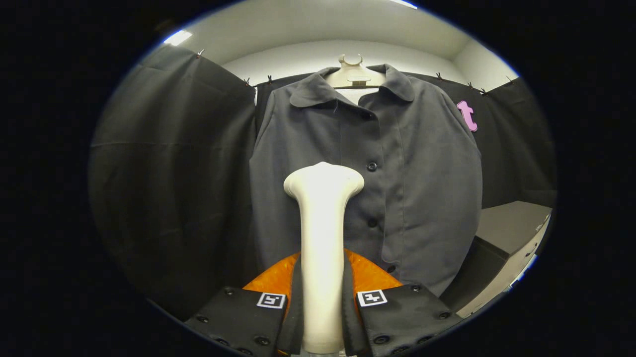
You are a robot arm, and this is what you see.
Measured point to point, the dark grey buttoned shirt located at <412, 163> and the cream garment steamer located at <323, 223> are 0.204 m apart.
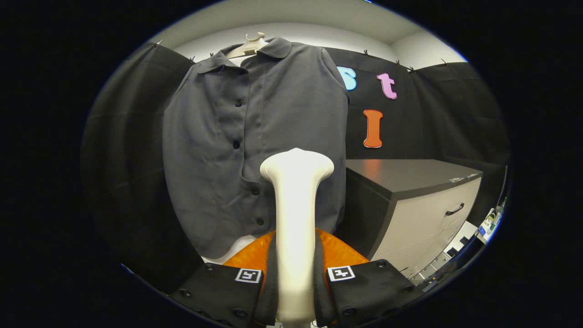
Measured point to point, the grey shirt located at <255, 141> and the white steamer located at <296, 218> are 0.213 m apart.
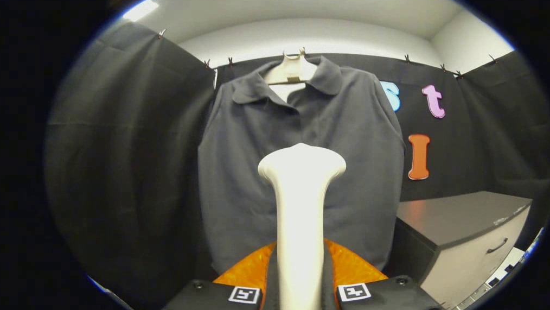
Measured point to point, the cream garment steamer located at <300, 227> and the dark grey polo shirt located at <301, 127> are 0.274 m apart.
